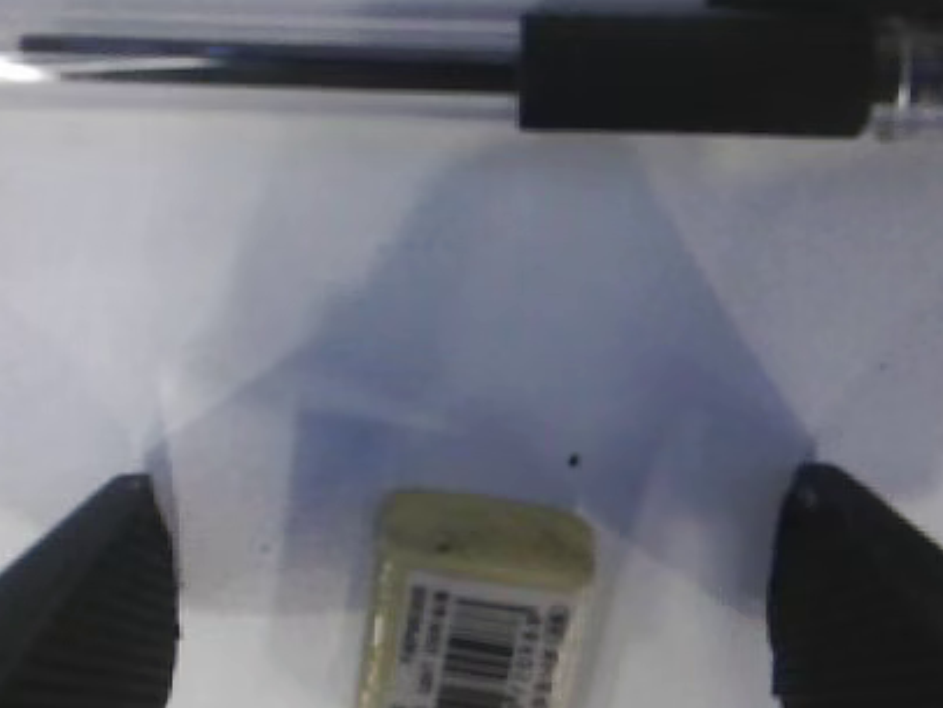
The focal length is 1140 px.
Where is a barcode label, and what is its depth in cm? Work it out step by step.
Location: (478, 662)
Edge pixels: (394, 678), (553, 707)
Span in pixels = √((553 - 394)² + (707 - 678)²) = 162 px
True span ≈ 1.6 cm
Depth = focal length · true span / span in pixels = 1140 · 1.6 / 162 = 11.3 cm
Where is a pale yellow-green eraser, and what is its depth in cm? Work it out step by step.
Location: (483, 576)
Edge pixels: (366, 643), (573, 673)
Span in pixels = √((573 - 366)² + (673 - 643)²) = 209 px
True span ≈ 2.1 cm
Depth = focal length · true span / span in pixels = 1140 · 2.1 / 209 = 11.5 cm
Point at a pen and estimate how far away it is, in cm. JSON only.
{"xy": [892, 61], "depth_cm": 9.7}
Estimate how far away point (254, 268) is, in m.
0.113
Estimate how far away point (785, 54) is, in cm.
9.7
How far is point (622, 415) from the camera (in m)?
0.118
